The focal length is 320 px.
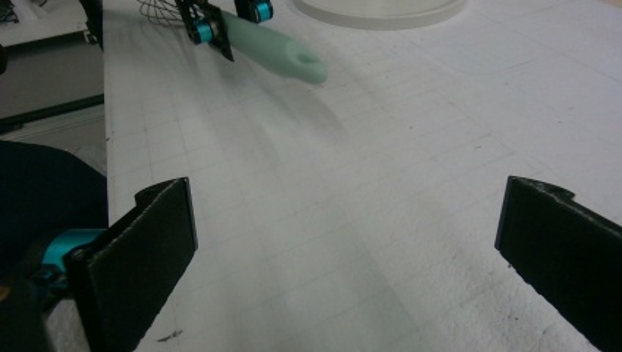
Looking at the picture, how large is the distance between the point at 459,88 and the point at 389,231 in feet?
0.486

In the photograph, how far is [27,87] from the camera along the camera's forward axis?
1.429m

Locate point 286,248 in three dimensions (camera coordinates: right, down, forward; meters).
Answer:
(-0.012, 0.038, 0.166)

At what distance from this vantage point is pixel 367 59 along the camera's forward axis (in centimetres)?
28.5

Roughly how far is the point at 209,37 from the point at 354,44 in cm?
13.8

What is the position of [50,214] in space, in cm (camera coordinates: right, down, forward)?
(-22.4, 3.4, 27.3)

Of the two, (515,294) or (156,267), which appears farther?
(515,294)

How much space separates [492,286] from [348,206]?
79 millimetres

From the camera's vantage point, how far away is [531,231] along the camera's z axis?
3.02 inches

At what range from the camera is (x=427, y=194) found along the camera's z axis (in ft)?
0.605

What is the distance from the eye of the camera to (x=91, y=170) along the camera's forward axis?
1.093ft

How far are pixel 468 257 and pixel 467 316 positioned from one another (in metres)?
0.029

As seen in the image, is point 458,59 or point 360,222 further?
point 458,59

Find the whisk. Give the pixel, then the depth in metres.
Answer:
[275,49], 0.197 metres

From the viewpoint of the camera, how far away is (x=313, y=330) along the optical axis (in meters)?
0.139

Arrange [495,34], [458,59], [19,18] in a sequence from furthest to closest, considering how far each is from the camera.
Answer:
1. [19,18]
2. [495,34]
3. [458,59]

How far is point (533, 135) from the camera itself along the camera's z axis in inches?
8.36

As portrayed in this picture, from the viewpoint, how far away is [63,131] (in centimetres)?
124.1
